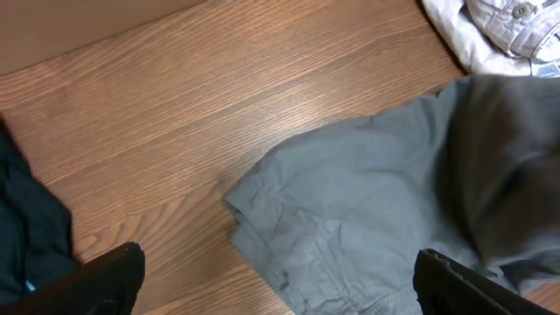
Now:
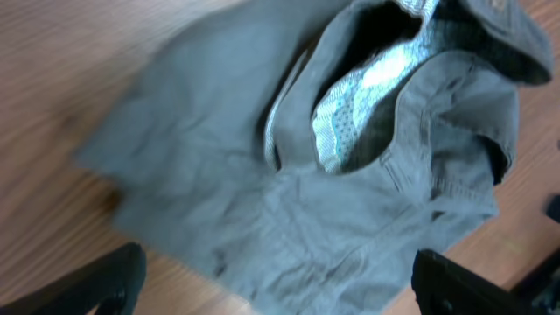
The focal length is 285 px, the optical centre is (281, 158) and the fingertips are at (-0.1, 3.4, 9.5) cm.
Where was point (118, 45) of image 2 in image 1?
[251, 148]
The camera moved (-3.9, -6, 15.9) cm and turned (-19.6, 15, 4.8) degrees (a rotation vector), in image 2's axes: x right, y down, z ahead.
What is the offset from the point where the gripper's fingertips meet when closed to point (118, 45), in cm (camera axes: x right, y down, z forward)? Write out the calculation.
Same point in image 1: (251, 148)
Lens distortion: small
Corrected for the turn = (251, 148) rotated by (19.6, -15, -4.8) degrees = (160, 47)
Disparity in x = 160 − 118 = 42 px
Pixels from centre = 160 − 281 = -121 px
Depth = (focal length × move right − pixels from centre × move ahead) / disparity = (285 × (-3.9) − (-121) × 15.9) / 42 = (-1111.5 − (-1923.9)) / 42 = 812.4 / 42 = 19.3 cm
Right of the camera ≈ -11.1 cm
Down from the camera ≈ -7.8 cm
Offset = (right, down, depth) − fingertips = (-11.1, -7.8, 19.3) − (-0.1, 3.4, 9.5) = (-11.0, -11.2, 9.8) cm
Is that point where the fingertips would close? no
